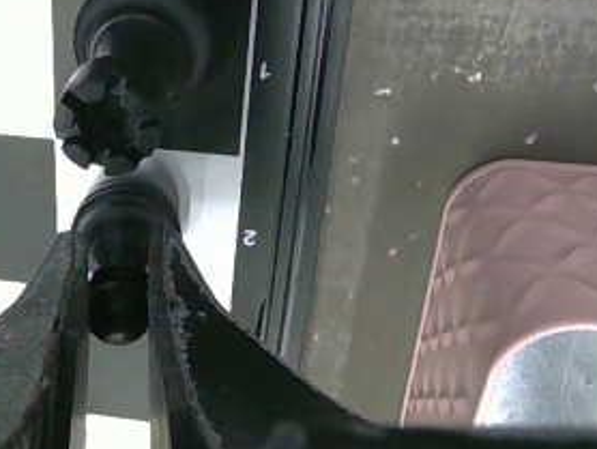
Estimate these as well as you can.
Camera-to-point (9, 155) range? Tell me briefly. Answer: Roughly 157 mm from the viewpoint.
distance point (443, 114) and point (473, 306)
Tell me briefly. Answer: 40 mm or so.
What's the depth of point (391, 291) in this frame? Tell me briefly. Answer: Close to 199 mm.
From point (544, 228), how far is point (9, 155)? Tell me briefly. Answer: The distance is about 100 mm.
